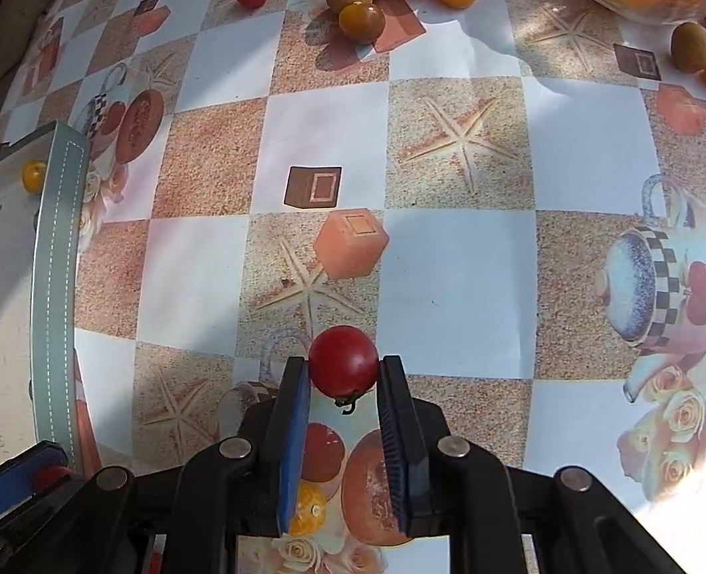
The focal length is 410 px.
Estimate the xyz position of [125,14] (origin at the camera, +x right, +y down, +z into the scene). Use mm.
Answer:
(-195, -233, 254)

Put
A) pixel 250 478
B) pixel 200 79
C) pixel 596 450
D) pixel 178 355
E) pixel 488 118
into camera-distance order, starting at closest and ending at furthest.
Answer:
pixel 250 478, pixel 596 450, pixel 488 118, pixel 178 355, pixel 200 79

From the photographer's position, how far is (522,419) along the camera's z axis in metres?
0.143

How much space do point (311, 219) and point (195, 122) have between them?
0.098 m

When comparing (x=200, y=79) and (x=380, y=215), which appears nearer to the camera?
(x=380, y=215)

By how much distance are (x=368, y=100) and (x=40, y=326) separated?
21.7 centimetres

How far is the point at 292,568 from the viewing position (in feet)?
0.515

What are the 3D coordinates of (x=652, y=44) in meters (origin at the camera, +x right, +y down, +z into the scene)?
(0.160, -0.124, 0.143)

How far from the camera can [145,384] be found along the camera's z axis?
19.0 cm

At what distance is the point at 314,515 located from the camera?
14.4 cm

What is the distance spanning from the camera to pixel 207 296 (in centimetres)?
18.6

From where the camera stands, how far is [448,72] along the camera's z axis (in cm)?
17.1

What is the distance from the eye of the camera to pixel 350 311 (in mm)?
167

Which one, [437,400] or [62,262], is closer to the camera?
[437,400]

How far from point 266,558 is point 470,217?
0.590 ft

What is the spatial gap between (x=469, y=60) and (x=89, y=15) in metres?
0.374

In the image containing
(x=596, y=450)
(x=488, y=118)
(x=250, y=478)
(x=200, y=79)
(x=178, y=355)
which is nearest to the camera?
(x=250, y=478)

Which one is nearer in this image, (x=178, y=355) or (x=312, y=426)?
(x=312, y=426)

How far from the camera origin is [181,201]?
0.652ft

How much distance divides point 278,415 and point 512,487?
0.056 meters

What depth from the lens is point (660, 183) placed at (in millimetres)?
138

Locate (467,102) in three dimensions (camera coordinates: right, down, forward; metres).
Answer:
(0.053, -0.083, 0.167)

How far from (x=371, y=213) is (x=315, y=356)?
7.4 cm
